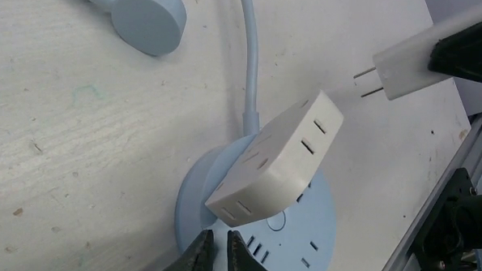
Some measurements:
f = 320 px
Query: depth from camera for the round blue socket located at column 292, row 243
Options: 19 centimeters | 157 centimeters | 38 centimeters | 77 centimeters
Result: 19 centimeters
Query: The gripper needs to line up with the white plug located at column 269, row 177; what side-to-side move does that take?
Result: Right: 2 centimeters.
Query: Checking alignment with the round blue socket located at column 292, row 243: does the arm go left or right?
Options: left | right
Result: right
